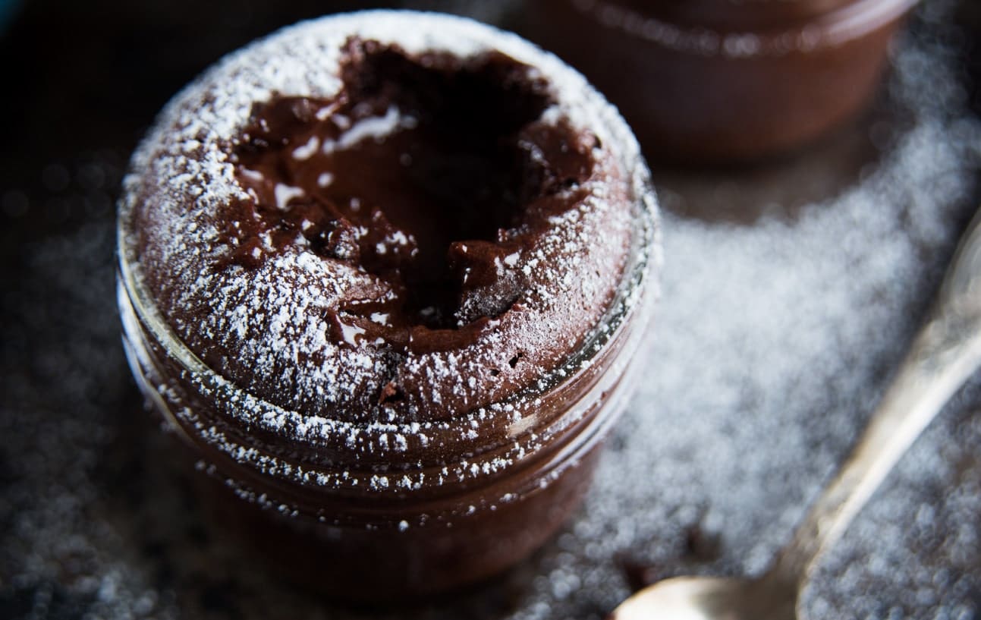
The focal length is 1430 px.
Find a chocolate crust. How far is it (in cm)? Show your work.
Pixel: (313, 288)
Opposite edges: (124, 225), (635, 249)
Size in the image = sqrt((635 - 124)**2 + (249 - 225)**2) = 512 px
True size ~ 6.7 cm
Distance = focal length * true size / size in the image = 1430 * 6.7 / 512 = 18.7 cm
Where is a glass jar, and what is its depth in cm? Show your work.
Pixel: (397, 465)
Opposite edges: (196, 476), (620, 410)
Size in the image = sqrt((620 - 196)**2 + (476 - 410)**2) = 429 px
True size ~ 5.7 cm
Distance = focal length * true size / size in the image = 1430 * 5.7 / 429 = 19.0 cm
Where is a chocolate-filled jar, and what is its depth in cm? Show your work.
Pixel: (388, 297)
Opposite edges: (378, 12), (398, 596)
Size in the image = sqrt((398 - 378)**2 + (596 - 12)**2) = 584 px
True size ~ 7.8 cm
Distance = focal length * true size / size in the image = 1430 * 7.8 / 584 = 19.1 cm
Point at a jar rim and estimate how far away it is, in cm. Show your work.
Pixel: (411, 432)
Opposite edges: (180, 424), (655, 282)
Size in the image = sqrt((655 - 180)**2 + (424 - 282)**2) = 496 px
True size ~ 6.4 cm
Distance = focal length * true size / size in the image = 1430 * 6.4 / 496 = 18.5 cm
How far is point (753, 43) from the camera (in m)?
0.245
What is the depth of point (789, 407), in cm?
24.2
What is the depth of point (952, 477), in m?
0.233
